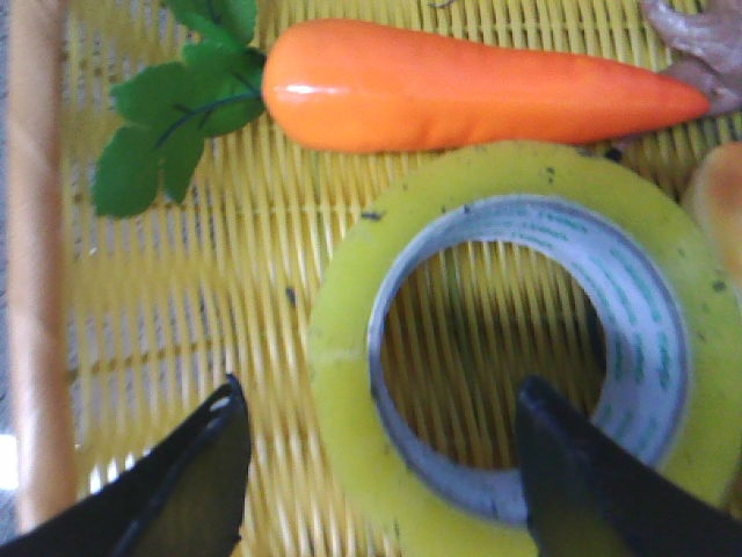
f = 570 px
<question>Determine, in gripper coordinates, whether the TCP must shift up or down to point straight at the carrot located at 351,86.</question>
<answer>Up.</answer>
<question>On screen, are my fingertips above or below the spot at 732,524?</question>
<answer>Above.</answer>
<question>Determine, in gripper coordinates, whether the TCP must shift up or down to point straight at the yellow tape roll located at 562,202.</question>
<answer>Up.</answer>
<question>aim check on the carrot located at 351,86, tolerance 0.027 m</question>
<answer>No.</answer>
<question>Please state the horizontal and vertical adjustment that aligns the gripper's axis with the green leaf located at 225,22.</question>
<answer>Left by 0.048 m, then up by 0.080 m.</answer>
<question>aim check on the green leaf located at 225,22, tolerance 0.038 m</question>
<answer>No.</answer>
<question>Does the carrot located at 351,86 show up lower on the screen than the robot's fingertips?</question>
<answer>No.</answer>
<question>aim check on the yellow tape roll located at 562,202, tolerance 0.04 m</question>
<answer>No.</answer>
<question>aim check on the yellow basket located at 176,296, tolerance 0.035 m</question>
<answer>No.</answer>
